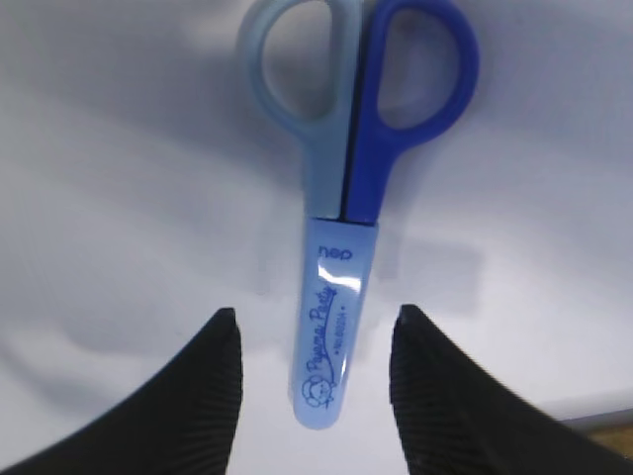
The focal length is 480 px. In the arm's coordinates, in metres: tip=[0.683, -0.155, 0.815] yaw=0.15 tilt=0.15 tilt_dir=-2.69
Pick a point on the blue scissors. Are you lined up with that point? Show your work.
Blue scissors: pixel (346, 197)
Where the gripper would land: (318, 292)
Offset right in the image ≈ 0.006 m
Offset up in the image ≈ 0.026 m
Image right, in the arm's axes = (cos(yaw), sin(yaw)) = (cos(0.15), sin(0.15)) = (0.989, 0.149)
Image up, in the arm's axes = (-sin(yaw), cos(yaw)) = (-0.149, 0.989)
Move = offset right × image right + offset up × image up = 0.006 × (0.989, 0.149) + 0.026 × (-0.149, 0.989) = (0.002, 0.027) m
Target = tip + move = (0.683, -0.155) + (0.002, 0.027) = (0.685, -0.128) m
Length of the move = √(0.002² + 0.027²) = 0.027 m
Lined up (within 0.02 m)? 0.027 ≥ 0.02, so no
